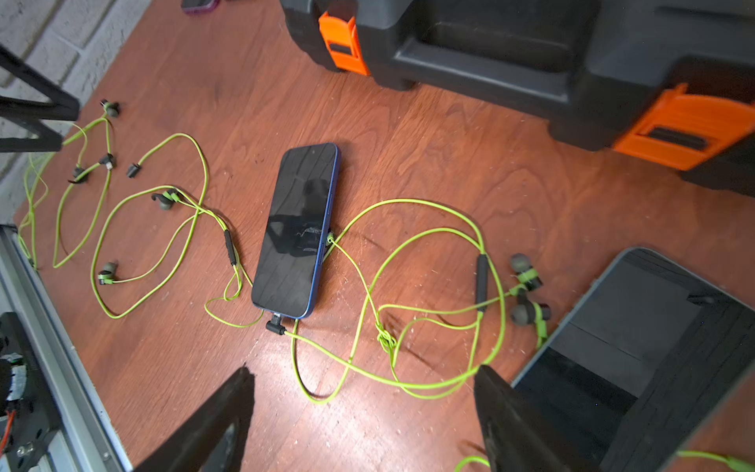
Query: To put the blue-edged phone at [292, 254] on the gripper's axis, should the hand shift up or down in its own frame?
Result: Shift down.
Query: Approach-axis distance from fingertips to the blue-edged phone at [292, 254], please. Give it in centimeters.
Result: About 13.2 cm, forward only.
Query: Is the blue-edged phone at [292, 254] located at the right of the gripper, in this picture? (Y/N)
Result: N
